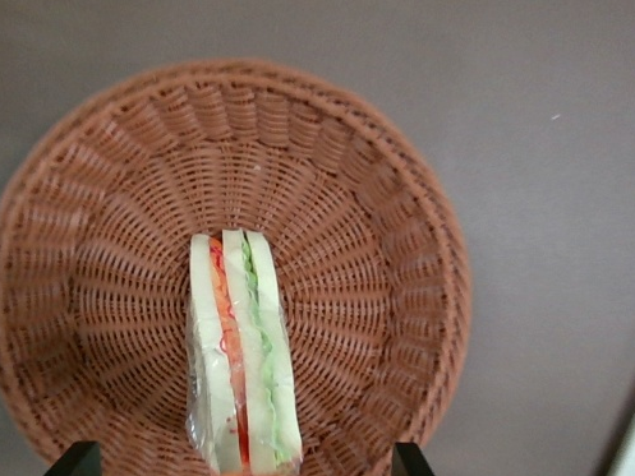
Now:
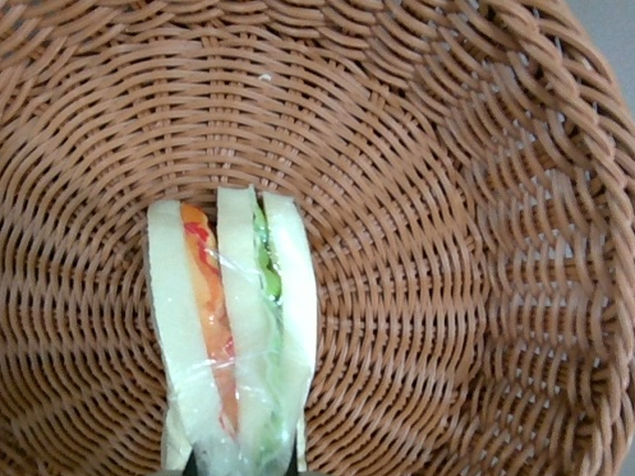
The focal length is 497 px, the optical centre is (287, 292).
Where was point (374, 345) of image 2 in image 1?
[324, 319]
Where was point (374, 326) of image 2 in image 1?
[323, 307]
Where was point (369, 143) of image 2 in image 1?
[316, 203]
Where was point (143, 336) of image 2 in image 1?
[187, 316]
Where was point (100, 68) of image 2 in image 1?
[164, 164]
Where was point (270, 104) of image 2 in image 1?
[260, 182]
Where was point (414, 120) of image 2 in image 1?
[341, 190]
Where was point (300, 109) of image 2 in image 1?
[277, 185]
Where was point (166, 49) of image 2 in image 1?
[201, 153]
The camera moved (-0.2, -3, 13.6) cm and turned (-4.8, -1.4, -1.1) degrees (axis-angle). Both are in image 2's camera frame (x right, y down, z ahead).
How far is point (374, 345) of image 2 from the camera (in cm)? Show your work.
Match in image 1: (324, 319)
Lens distortion: small
With the camera's turn undone = (324, 319) rotated by (4.8, 1.4, 1.1) degrees = (336, 278)
Parallax in y = 278 - 345 = -67 px
Pixels from centre = 278 - 292 = -14 px
Depth = (focal length * move down - pixels from centre * move ahead) / parallax = (497 * (-3) - (-14) * 13.6) / (-67) = (-1491 - (-190.4)) / (-67) = -1300.6 / (-67) = 19.4 cm
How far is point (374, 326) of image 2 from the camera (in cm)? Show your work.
Match in image 1: (323, 307)
Lens distortion: small
With the camera's turn undone = (323, 307) rotated by (4.8, 1.4, 1.1) degrees = (335, 266)
Parallax in y = 266 - 326 = -60 px
Pixels from centre = 266 - 292 = -26 px
Depth = (focal length * move down - pixels from centre * move ahead) / parallax = (497 * (-3) - (-26) * 13.6) / (-60) = (-1491 - (-353.6)) / (-60) = -1137.4 / (-60) = 19.0 cm
